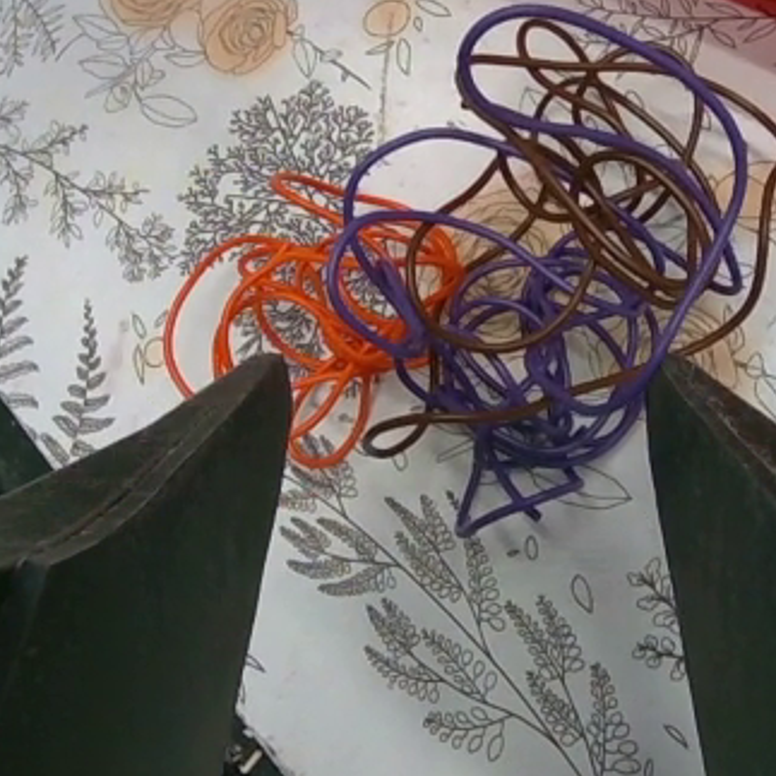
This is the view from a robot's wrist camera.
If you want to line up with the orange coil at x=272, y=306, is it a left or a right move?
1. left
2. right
1. left
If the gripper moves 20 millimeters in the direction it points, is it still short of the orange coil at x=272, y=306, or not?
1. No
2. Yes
2. Yes
